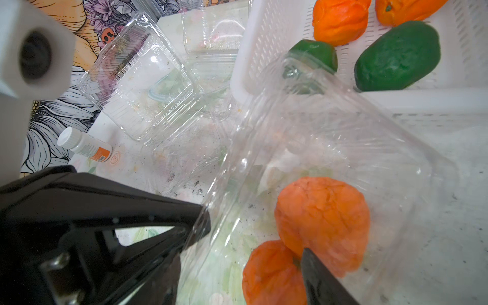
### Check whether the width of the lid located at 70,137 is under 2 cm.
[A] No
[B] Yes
A

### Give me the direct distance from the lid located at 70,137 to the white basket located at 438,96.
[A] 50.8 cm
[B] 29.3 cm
A

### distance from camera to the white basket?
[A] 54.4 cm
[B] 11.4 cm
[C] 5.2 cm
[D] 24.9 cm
B

